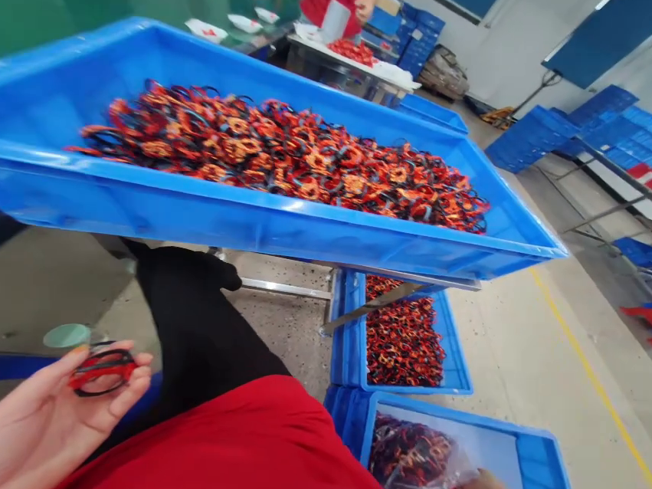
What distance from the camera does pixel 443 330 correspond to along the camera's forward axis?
2.904ft

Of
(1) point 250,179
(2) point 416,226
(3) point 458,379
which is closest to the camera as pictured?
(2) point 416,226

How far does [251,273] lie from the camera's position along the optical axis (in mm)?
1140

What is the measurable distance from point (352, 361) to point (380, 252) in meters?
0.647

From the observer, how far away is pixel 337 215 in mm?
222

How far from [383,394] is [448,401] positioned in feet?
1.843

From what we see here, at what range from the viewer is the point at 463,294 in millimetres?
1340

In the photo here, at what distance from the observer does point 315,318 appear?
0.986 m

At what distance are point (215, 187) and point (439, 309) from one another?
1.008 m

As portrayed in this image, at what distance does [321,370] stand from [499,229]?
0.874m

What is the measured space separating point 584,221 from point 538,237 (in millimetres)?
4304

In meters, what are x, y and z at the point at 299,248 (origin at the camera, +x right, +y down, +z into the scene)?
(-0.033, 0.007, 0.304)

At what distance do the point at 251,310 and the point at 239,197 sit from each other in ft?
2.880

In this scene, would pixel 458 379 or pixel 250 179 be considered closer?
pixel 250 179

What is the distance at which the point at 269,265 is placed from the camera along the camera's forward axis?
44.76 inches

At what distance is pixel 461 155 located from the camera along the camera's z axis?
1.674ft

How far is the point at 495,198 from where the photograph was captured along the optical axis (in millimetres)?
409

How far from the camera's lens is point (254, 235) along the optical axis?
0.910ft

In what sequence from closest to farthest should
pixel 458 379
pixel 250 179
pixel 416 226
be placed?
pixel 416 226
pixel 250 179
pixel 458 379

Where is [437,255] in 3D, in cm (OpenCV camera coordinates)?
(15.2, 2.1, 31.7)

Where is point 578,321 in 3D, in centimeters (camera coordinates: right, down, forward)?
(193.7, 77.9, 167.7)
